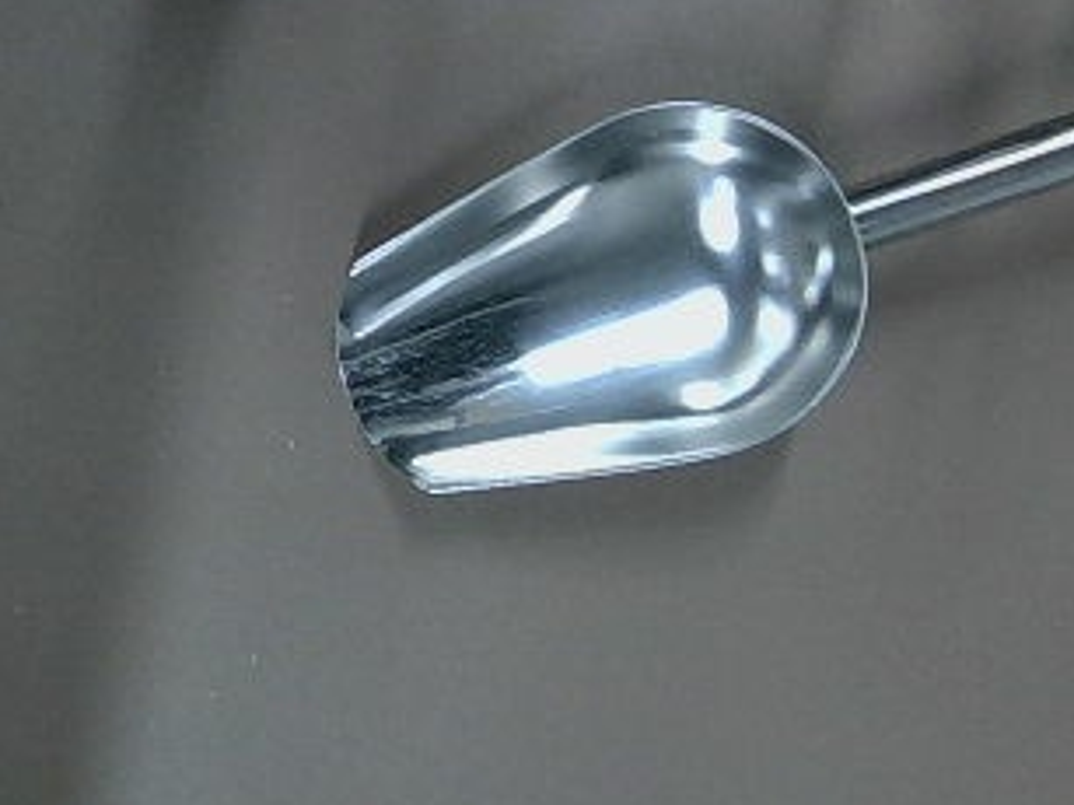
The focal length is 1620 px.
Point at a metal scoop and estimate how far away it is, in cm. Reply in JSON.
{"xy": [645, 299], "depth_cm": 45.8}
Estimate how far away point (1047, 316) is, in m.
0.480
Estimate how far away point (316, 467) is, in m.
0.475
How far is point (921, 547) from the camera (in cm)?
47.4
